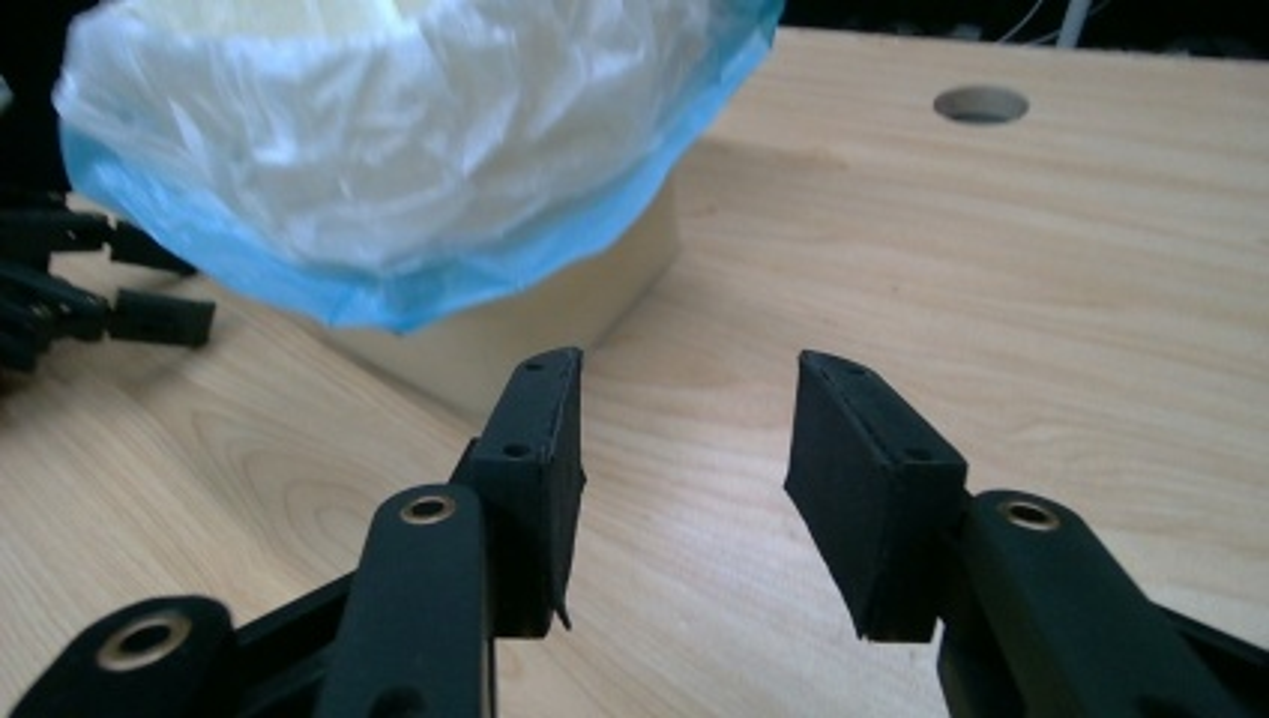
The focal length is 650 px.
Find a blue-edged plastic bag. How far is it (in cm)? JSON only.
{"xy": [381, 154], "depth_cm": 15.3}
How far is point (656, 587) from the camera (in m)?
0.200
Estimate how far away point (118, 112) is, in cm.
20.4
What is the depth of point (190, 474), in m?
0.263
